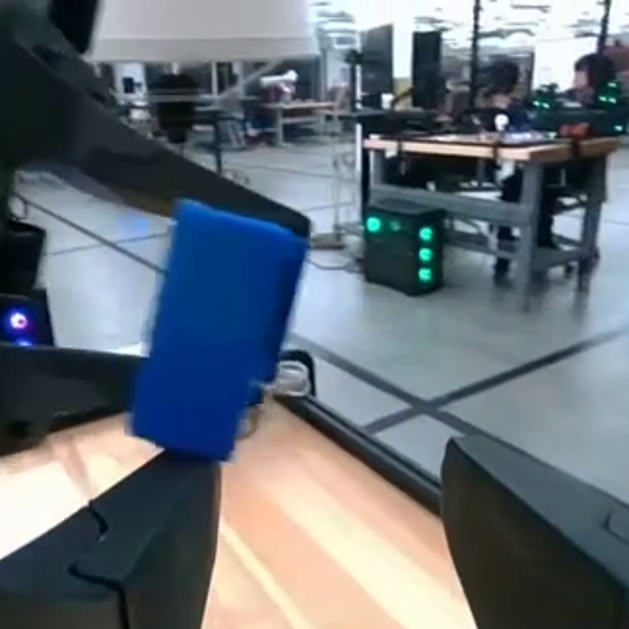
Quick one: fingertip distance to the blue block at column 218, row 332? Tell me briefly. Around 3.1 cm, I'd say.
